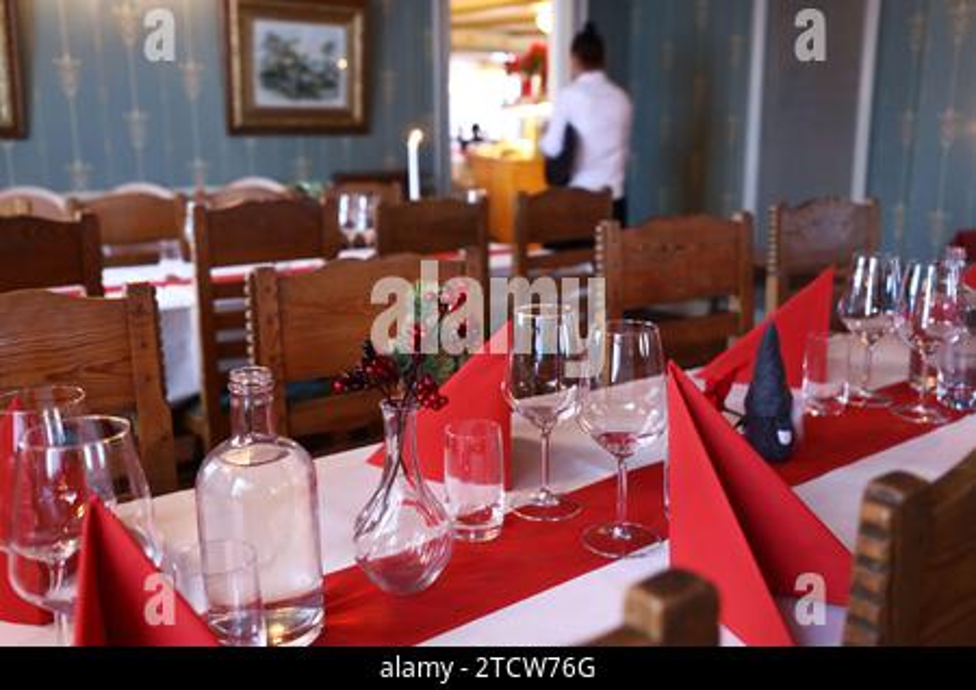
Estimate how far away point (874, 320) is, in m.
1.40
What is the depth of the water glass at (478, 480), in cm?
95.9
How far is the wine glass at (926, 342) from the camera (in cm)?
131.0
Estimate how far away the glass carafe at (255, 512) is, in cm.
81.2
